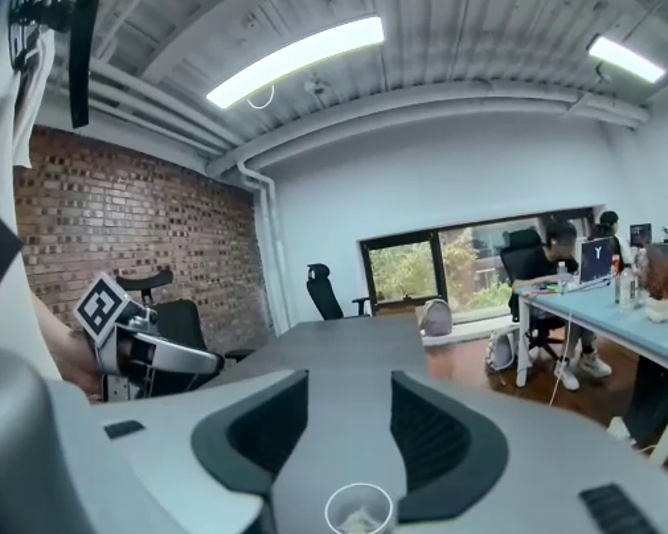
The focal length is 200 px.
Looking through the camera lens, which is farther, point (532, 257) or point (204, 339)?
point (204, 339)

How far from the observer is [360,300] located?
1920 millimetres

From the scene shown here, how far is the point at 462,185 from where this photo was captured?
1.822 meters

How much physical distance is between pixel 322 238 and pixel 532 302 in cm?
204.4

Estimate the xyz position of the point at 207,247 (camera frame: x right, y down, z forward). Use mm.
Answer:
(-1262, -194, 1841)

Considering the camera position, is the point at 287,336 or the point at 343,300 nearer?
the point at 287,336

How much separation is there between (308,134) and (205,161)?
1155 mm

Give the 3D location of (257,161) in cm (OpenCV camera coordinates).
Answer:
(-83.1, -111.5, 196.0)

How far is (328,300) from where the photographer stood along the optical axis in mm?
1796

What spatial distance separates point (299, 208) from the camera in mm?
2386

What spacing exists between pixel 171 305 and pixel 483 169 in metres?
2.941

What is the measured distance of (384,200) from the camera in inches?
82.16

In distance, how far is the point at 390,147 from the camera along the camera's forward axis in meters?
2.012

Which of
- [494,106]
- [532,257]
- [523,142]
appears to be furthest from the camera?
[523,142]

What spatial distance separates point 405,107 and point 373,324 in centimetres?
185.2

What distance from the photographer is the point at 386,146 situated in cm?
202.4

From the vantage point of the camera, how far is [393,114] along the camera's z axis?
150.9 cm
